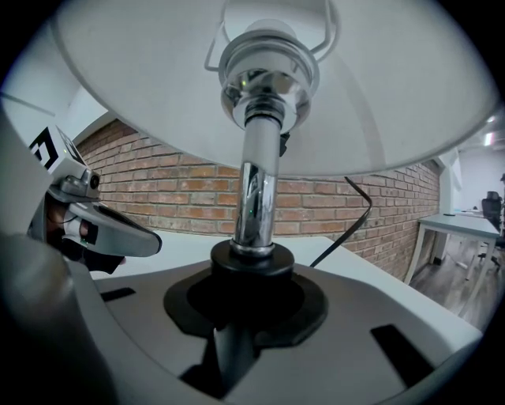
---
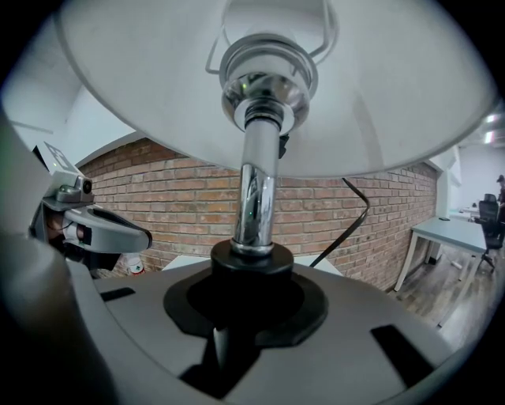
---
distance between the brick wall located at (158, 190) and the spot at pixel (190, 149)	63.5 cm
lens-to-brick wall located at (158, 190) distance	57.2 cm
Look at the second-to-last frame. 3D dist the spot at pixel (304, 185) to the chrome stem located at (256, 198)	48.3 cm
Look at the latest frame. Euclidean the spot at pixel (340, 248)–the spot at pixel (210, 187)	81.5 cm
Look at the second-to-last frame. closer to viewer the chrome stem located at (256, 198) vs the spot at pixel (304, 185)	the chrome stem located at (256, 198)
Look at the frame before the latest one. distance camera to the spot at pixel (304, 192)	48.6 cm
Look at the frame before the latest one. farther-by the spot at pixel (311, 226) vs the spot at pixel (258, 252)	42.7 cm
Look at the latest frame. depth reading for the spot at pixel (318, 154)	11.8 cm
